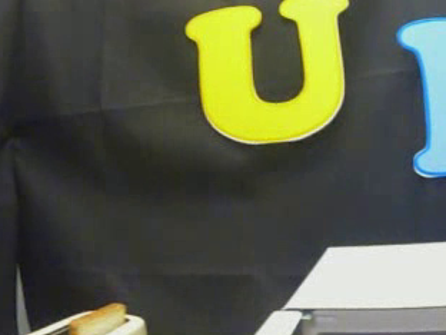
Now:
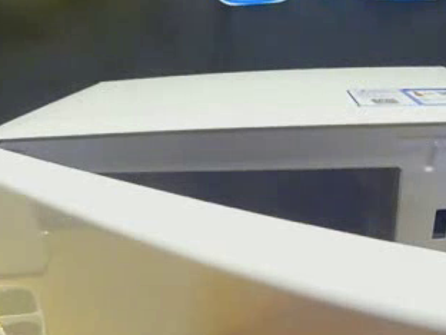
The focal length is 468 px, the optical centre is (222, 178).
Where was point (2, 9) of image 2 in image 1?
[208, 161]
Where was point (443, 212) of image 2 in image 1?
out of view
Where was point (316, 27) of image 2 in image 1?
out of view
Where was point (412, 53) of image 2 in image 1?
out of view
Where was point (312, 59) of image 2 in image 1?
out of view
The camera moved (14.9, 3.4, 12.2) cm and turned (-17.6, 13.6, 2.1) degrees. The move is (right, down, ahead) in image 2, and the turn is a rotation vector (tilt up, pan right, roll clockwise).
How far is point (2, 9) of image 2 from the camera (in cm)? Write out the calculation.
Match in image 1: (208, 161)
Lens distortion: too large to triangulate
Depth by eye ≈ 65.9 cm
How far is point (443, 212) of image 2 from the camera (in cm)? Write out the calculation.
Match in image 1: out of view, so can't triangulate
Depth by eye ≈ 24.7 cm
